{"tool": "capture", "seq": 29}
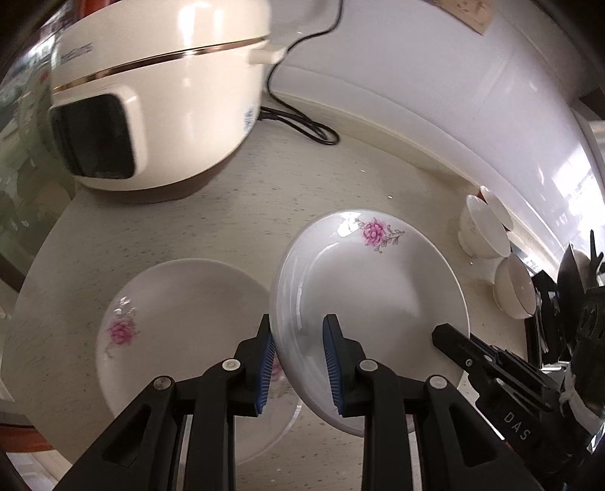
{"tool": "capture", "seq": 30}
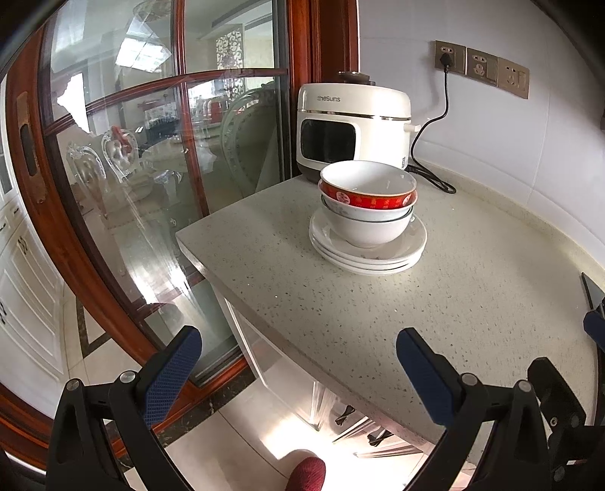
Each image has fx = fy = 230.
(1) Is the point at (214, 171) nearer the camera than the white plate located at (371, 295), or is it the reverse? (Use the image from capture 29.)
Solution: The white plate located at (371, 295).
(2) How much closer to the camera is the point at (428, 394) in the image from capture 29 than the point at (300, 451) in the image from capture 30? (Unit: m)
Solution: 0.577 m.
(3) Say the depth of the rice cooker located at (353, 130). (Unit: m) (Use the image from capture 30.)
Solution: 0.338 m.
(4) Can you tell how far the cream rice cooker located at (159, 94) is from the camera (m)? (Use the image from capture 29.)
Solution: 0.100 m.
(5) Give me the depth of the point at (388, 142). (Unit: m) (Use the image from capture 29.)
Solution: 0.361 m.
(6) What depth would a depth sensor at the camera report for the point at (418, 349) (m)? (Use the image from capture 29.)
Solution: 0.127 m.
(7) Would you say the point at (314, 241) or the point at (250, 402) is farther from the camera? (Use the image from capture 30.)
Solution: The point at (250, 402).
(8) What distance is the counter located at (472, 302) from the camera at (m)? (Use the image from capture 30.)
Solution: 0.220 m.
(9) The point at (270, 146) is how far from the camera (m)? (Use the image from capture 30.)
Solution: 0.584 m.
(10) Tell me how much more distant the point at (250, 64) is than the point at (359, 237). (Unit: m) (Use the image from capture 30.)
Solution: 0.161 m.
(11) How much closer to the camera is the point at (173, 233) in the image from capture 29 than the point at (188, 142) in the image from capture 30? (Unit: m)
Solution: 0.217 m.
